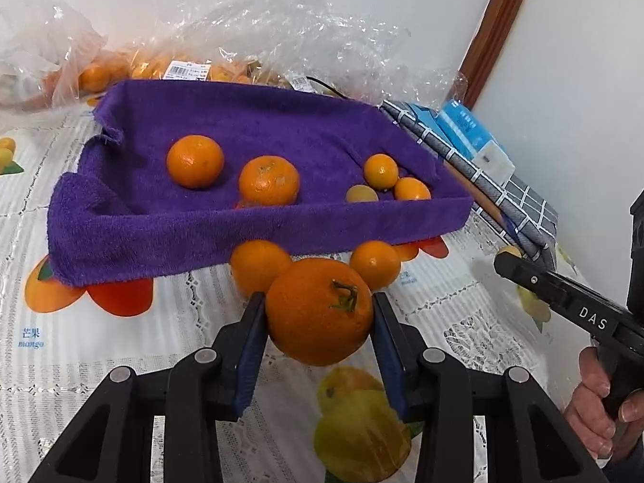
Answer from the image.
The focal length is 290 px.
### Quick check: the large orange @ (319,324) wider than 2.2 inches? Format: JSON
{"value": false}

### How far off is the large orange @ (319,324) from whoever took this picture in inches? Format: JSON
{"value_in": 3.9}

### distance from camera to the purple towel-lined tray @ (252,227) in inches? Format: JSON
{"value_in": 6.0}

